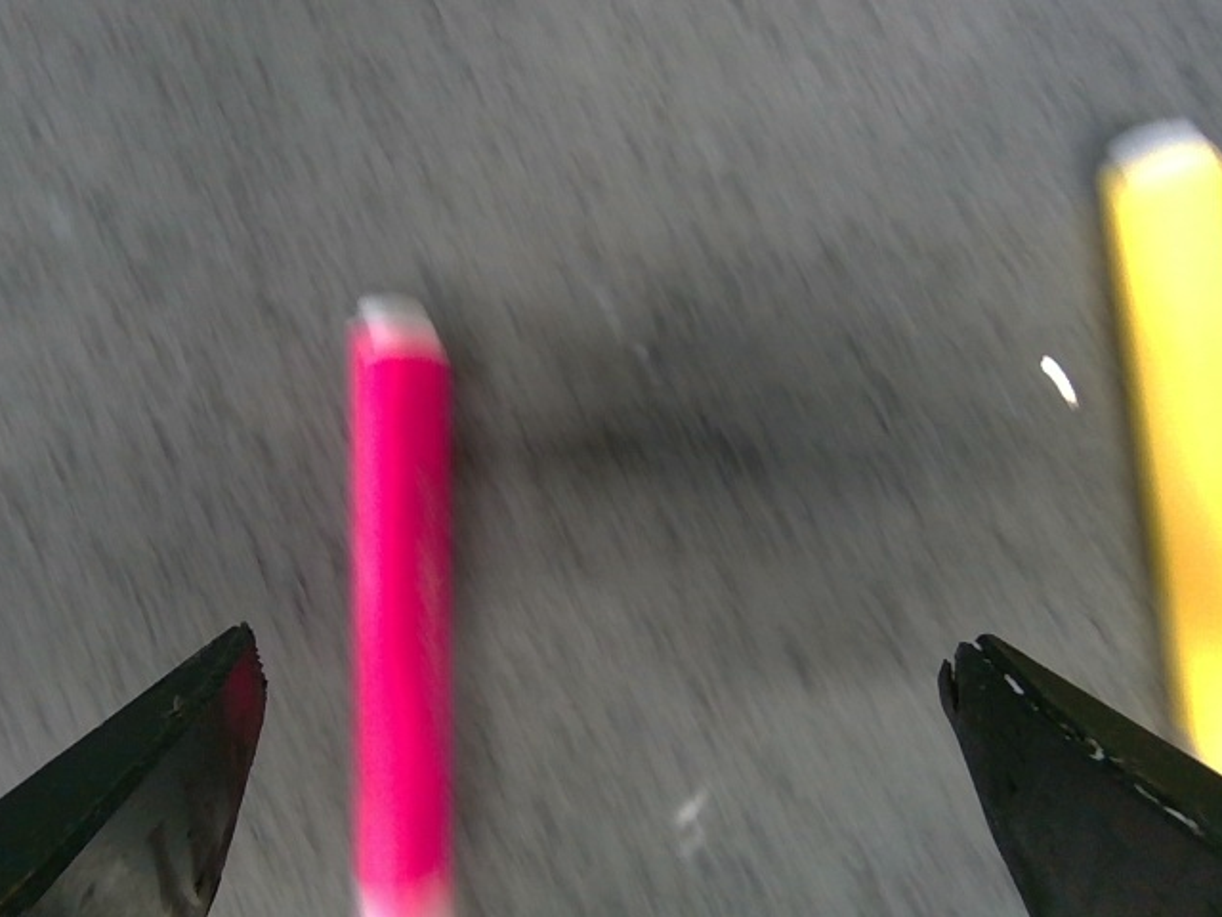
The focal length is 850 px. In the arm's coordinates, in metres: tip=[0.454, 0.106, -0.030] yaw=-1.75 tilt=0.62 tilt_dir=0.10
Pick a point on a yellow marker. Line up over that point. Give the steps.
Yellow marker: pixel (1209, 469)
Spot straight below the gripper: (629, 614)
Offset right in the picture ≈ 0.096 m
Offset up in the picture ≈ 0.027 m
Picture right, in the arm's axes = (cos(yaw), sin(yaw)) = (cos(-1.75), sin(-1.75)) = (-0.178, -0.984)
Picture up, in the arm's axes = (-sin(yaw), cos(yaw)) = (0.984, -0.178)
Move = offset right · picture right + offset up · picture up = 0.096 · (-0.178, -0.984) + 0.027 · (0.984, -0.178) = (0.009, -0.099) m
Goal = tip + move = (0.454, 0.106) + (0.009, -0.099) = (0.463, 0.007) m
Length of the move = √(0.009² + (-0.099)²) = 0.099 m
Lined up before moving (within 0.02 m)? 0.099 ≥ 0.02, so no
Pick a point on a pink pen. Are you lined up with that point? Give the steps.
Pink pen: pixel (400, 363)
Spot straight below the gripper: (629, 614)
Offset right in the picture ≈ -0.042 m
Offset up in the picture ≈ 0.045 m
Picture right, in the arm's axes = (cos(yaw), sin(yaw)) = (cos(-1.75), sin(-1.75)) = (-0.178, -0.984)
Picture up, in the arm's axes = (-sin(yaw), cos(yaw)) = (0.984, -0.178)
Move = offset right · picture right + offset up · picture up = -0.042 · (-0.178, -0.984) + 0.045 · (0.984, -0.178) = (0.052, 0.033) m
Goal = tip + move = (0.454, 0.106) + (0.052, 0.033) = (0.506, 0.139) m
Length of the move = √(0.052² + 0.033²) = 0.062 m
Lined up (within 0.02 m)? 0.062 ≥ 0.02, so no
